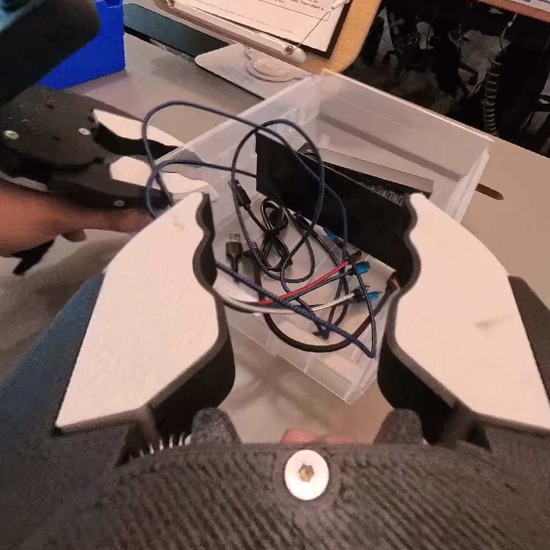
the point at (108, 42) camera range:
0.494 metres
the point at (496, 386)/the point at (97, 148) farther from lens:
the point at (97, 148)
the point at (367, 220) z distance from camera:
0.322 metres
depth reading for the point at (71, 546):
0.052 metres
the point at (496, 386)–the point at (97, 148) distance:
0.243 metres
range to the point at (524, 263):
0.392 metres
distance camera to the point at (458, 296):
0.082 metres
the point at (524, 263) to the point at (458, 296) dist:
0.392 metres
